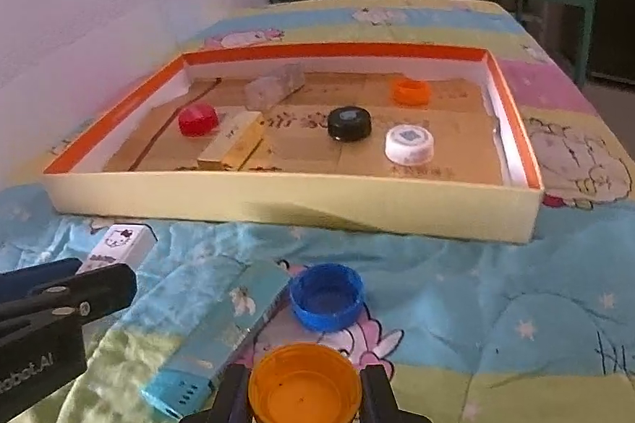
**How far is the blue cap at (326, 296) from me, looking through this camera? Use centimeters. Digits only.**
19.3

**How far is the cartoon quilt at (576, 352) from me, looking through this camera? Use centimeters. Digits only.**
16.0

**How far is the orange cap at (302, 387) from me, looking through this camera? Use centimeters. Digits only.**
11.6

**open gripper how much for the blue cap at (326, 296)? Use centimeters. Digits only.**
3.1

